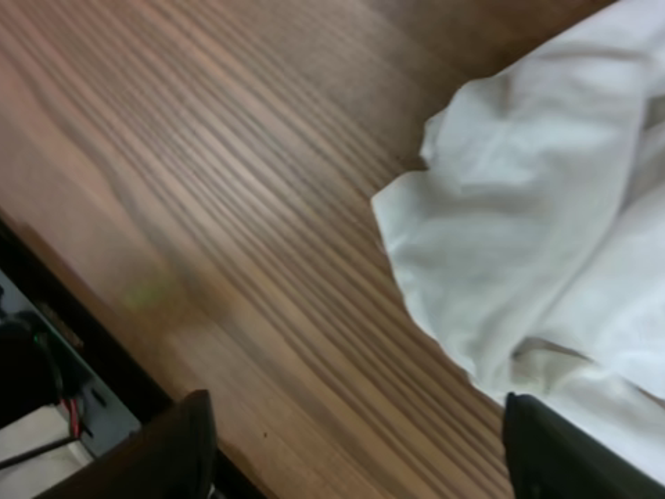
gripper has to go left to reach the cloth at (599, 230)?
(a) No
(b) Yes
a
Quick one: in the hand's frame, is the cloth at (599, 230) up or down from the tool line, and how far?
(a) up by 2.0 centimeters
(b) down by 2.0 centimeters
a
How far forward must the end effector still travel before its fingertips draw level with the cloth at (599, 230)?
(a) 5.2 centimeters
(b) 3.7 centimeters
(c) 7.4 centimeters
a
